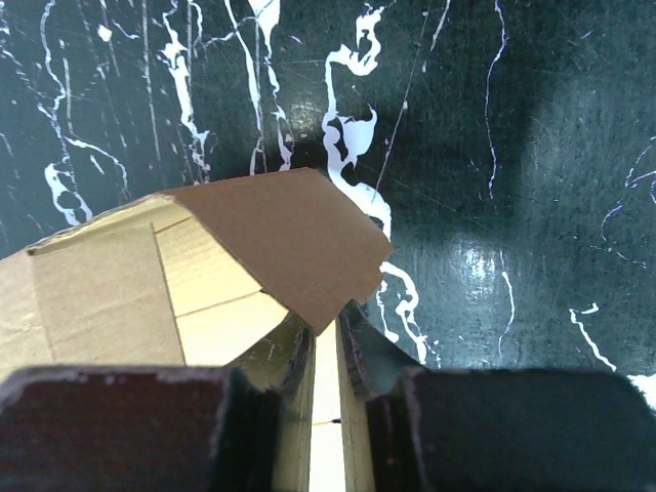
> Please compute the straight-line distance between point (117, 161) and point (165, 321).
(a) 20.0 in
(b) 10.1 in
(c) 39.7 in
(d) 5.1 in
(d) 5.1 in
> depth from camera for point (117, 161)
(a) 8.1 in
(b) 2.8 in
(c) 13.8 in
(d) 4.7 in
(a) 8.1 in
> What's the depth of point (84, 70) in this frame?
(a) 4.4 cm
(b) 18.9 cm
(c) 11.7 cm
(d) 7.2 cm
(b) 18.9 cm
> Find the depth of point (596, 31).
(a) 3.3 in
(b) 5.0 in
(b) 5.0 in
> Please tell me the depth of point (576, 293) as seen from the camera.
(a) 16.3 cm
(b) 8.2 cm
(a) 16.3 cm
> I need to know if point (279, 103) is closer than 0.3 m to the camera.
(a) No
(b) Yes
(b) Yes
